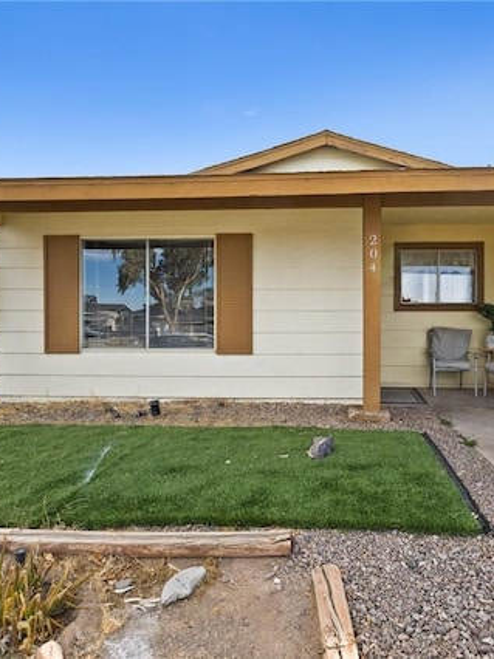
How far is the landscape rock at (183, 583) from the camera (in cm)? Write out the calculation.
Edges: (159, 600), (206, 569)
Actual span ≈ 23.4 cm
Span in pixels = √((206 - 159)² + (600 - 569)²) = 56 px
Focal length ≈ 430 px
Depth = focal length × actual span / span in pixels = 430 × 23.4 / 56 = 179.7 cm
